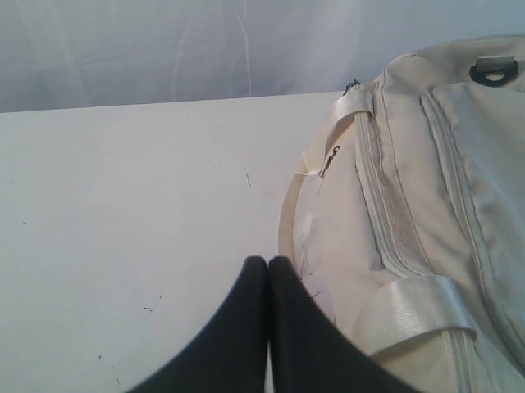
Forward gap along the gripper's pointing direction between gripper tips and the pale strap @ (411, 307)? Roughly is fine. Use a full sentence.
Along the gripper's pointing direction, the pale strap @ (411, 307) lies ahead of the fingertips by 11 centimeters.
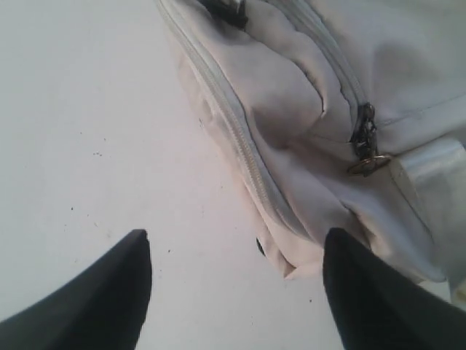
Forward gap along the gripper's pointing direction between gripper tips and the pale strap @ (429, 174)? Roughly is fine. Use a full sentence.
Along the gripper's pointing direction, the pale strap @ (429, 174) lies ahead of the fingertips by 9 centimeters.
